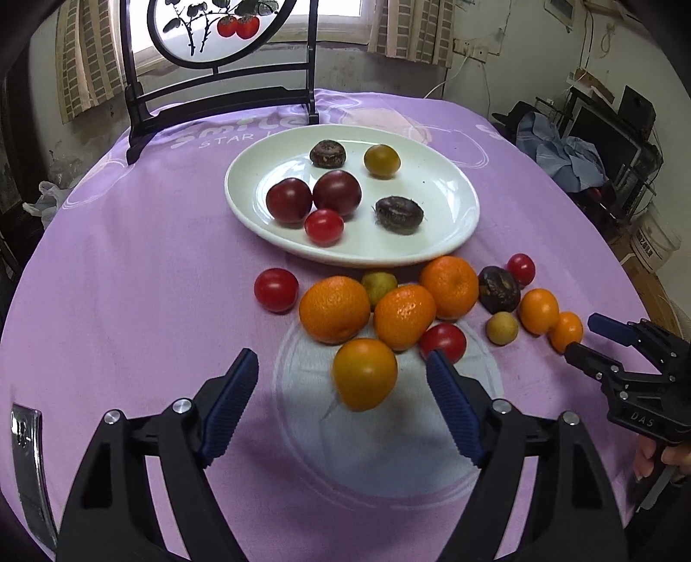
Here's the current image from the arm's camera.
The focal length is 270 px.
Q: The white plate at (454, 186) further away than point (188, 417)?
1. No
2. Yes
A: 2.
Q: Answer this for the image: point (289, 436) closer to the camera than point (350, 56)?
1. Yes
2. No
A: 1.
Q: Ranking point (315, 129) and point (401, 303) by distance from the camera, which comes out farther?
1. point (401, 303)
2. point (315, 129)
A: 2.
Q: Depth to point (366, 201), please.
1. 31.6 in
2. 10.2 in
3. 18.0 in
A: 2.
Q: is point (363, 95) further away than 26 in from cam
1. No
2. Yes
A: 1.
